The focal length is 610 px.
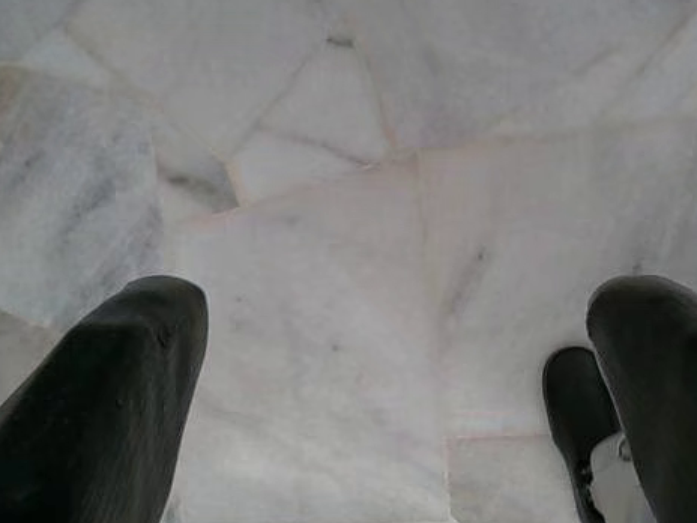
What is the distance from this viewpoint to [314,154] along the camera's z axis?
695 mm

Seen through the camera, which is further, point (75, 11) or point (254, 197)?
point (75, 11)

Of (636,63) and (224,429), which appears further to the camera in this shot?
(224,429)

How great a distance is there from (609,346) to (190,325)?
0.065m

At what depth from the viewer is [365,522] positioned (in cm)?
66.8

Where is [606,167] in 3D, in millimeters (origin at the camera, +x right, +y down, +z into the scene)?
(265, -97, 628)

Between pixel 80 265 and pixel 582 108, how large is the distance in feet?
1.992

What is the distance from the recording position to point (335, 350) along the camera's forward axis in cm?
68.1

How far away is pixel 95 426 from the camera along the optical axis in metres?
0.062

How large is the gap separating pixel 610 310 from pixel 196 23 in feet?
2.454

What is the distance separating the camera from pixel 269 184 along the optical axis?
2.310ft

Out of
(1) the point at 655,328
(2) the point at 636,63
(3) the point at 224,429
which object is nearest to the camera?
(1) the point at 655,328

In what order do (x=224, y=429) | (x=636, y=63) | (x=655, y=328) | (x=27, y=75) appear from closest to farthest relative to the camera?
(x=655, y=328), (x=636, y=63), (x=224, y=429), (x=27, y=75)

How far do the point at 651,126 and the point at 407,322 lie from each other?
320 millimetres

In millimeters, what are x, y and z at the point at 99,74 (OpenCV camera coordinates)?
(-310, -234, 776)

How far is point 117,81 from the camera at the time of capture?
0.768 metres

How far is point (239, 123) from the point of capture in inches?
28.31

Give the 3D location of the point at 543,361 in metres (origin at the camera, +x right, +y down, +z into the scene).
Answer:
(0.202, 0.104, 0.635)

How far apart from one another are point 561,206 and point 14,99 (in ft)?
2.289

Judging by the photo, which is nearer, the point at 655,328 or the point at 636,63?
the point at 655,328

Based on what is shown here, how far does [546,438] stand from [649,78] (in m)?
0.386

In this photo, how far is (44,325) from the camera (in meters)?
0.774

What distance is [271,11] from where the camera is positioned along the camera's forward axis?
722 millimetres
